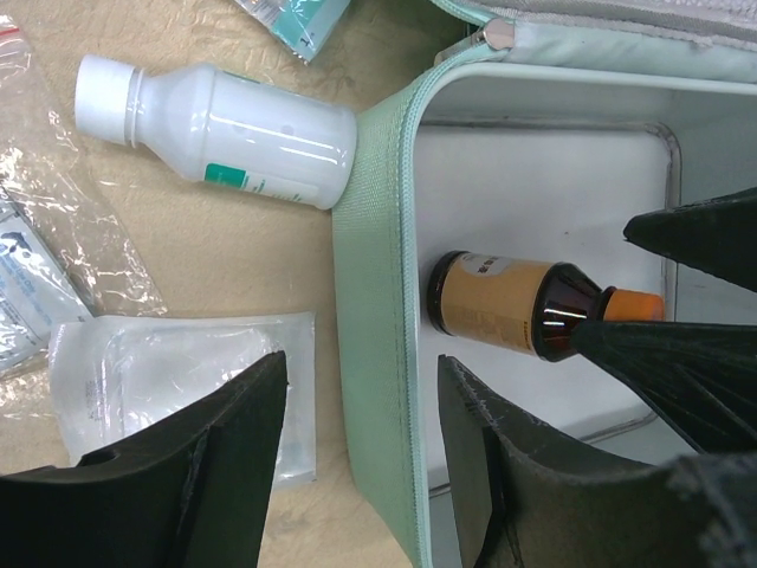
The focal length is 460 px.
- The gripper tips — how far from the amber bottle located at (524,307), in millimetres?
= 82
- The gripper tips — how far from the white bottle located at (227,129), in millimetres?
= 98
